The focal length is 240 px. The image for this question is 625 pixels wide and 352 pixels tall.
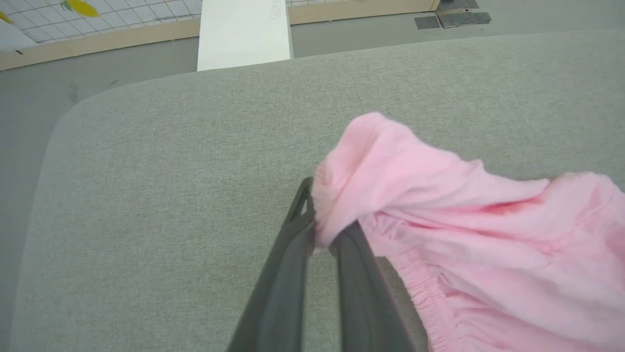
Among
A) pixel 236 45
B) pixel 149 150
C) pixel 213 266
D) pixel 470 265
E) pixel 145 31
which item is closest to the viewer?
pixel 470 265

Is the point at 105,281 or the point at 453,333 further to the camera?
the point at 105,281

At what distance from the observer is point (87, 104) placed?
0.908 ft

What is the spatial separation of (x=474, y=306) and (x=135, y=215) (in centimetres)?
30.2

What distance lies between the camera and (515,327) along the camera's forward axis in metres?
0.174

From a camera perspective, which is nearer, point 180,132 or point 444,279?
point 444,279

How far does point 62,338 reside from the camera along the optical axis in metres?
0.196

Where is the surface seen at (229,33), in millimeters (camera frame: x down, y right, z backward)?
(-323, -197, -570)

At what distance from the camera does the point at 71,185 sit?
244 millimetres

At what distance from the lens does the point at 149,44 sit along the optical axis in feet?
2.353

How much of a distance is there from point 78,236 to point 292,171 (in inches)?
8.71

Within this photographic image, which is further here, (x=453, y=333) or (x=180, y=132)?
(x=180, y=132)

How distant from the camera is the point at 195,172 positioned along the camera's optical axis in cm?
22.9

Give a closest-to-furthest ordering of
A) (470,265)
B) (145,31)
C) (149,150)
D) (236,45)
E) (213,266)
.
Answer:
1. (470,265)
2. (213,266)
3. (149,150)
4. (236,45)
5. (145,31)

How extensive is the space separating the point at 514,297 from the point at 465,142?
5.26 inches

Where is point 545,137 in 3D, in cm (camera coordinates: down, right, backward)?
(-2.8, 22.9, -22.3)

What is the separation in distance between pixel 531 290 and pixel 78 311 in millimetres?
383

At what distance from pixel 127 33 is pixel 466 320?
998 mm

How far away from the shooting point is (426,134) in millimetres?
229

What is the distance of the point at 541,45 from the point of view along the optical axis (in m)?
0.265

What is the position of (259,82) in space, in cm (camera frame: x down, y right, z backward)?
(-9.3, -5.7, -26.2)

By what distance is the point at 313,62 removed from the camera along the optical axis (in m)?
0.269

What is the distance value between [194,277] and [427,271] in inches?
7.43
